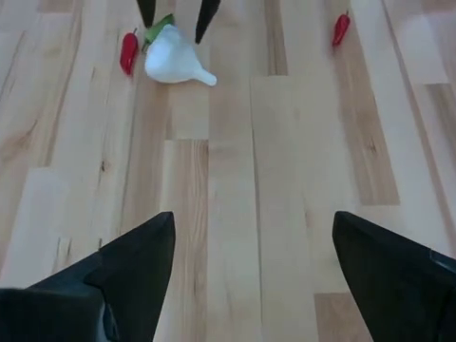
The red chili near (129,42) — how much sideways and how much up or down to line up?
The move is 11.9 centimetres to the left and 7.7 centimetres up.
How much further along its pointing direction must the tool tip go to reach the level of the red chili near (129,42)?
Something like 27.5 centimetres.
